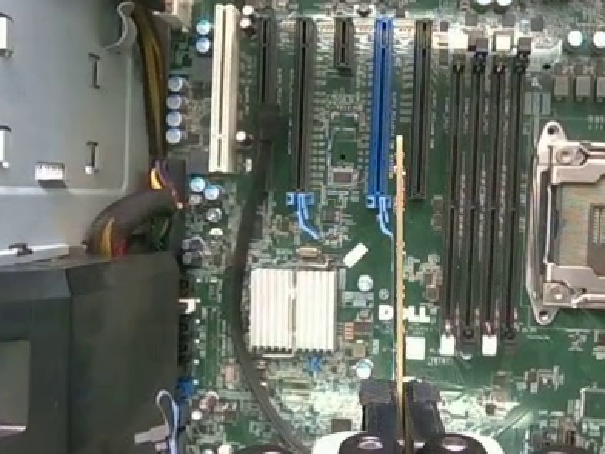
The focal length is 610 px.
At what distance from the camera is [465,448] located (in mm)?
109

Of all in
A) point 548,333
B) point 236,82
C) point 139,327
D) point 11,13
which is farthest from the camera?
point 236,82

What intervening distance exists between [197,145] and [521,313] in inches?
7.54

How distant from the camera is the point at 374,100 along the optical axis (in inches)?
12.06

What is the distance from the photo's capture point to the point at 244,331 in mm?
330

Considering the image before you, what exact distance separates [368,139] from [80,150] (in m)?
0.137

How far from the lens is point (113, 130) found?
29.6 cm

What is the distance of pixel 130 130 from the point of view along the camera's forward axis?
31.3 cm

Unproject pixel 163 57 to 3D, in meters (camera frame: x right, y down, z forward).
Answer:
(-0.072, -0.089, 0.325)

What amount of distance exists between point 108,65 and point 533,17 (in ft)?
0.685

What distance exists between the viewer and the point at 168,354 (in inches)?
11.94

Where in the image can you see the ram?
(401, 254)

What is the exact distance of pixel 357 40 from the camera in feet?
1.027

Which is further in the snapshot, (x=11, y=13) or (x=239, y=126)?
(x=239, y=126)

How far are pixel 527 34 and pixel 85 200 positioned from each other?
0.743ft

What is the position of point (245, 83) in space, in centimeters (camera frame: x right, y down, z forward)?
(-3.0, -7.6, 32.5)

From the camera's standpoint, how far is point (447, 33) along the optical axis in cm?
30.4

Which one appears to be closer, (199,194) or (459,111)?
(459,111)
